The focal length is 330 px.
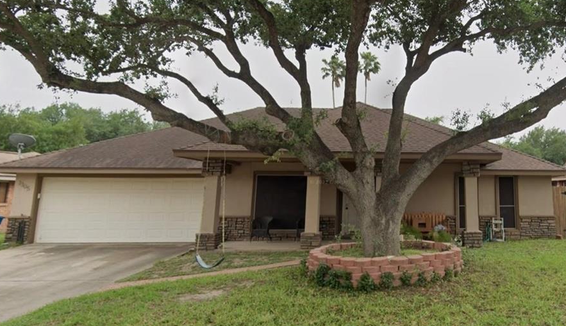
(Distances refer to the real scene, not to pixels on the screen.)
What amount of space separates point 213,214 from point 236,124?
4.68m

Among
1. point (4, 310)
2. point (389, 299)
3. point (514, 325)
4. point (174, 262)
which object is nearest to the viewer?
point (514, 325)

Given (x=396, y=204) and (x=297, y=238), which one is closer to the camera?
(x=396, y=204)

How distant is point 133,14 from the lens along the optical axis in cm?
621

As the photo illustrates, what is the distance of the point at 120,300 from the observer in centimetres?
495

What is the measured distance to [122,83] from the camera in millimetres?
5520

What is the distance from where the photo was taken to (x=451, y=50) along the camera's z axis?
6.55 meters

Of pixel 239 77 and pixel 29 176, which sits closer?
pixel 239 77

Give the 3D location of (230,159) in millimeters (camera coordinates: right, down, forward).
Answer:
(-1564, -87, 9963)

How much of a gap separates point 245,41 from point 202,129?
113 inches

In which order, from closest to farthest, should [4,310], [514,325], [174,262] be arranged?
1. [514,325]
2. [4,310]
3. [174,262]

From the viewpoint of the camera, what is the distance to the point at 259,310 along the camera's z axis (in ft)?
13.3

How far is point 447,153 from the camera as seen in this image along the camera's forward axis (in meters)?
5.48

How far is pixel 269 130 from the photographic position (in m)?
5.41

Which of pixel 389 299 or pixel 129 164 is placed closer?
pixel 389 299

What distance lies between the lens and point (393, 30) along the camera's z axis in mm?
7120

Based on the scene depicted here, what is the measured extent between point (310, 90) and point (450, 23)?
321cm

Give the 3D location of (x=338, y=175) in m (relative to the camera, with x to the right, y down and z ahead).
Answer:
(0.91, 0.21, 5.34)

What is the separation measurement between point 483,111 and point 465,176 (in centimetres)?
439

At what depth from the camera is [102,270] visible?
752 centimetres

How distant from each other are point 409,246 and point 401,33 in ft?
14.6

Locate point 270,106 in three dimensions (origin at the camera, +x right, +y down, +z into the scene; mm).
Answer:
(-219, -994, 5872)

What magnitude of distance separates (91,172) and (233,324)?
9.82 metres
